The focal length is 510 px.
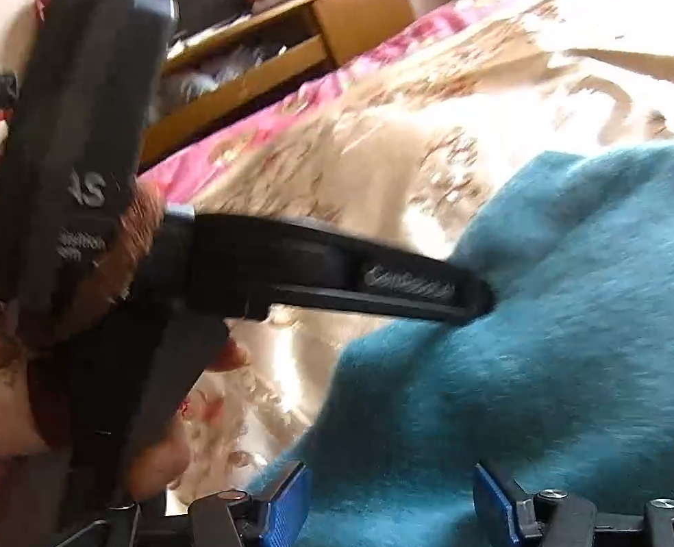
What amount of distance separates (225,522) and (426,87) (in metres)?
0.616

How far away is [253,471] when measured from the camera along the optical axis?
0.780ft

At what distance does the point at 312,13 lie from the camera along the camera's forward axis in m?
1.280

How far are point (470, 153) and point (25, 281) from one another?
362 millimetres

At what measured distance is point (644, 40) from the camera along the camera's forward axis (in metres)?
0.566

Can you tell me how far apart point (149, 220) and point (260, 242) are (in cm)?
3.5

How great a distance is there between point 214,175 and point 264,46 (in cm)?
81.3

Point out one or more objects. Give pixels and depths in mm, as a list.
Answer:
- garment [665,315]: 151 mm

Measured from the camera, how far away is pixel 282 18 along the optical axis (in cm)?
128.8

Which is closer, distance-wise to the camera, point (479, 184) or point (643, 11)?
point (479, 184)

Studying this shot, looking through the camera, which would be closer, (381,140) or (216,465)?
(216,465)

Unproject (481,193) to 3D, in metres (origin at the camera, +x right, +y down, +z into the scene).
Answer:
(0.102, -0.059, 0.353)

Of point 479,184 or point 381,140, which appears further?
point 381,140

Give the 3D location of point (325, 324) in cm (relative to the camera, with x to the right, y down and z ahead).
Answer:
(-0.7, 3.1, 31.5)

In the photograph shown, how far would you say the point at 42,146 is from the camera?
92 mm

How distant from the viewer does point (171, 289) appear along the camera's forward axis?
0.436 ft

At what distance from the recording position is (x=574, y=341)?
162 millimetres

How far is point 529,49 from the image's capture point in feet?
2.009
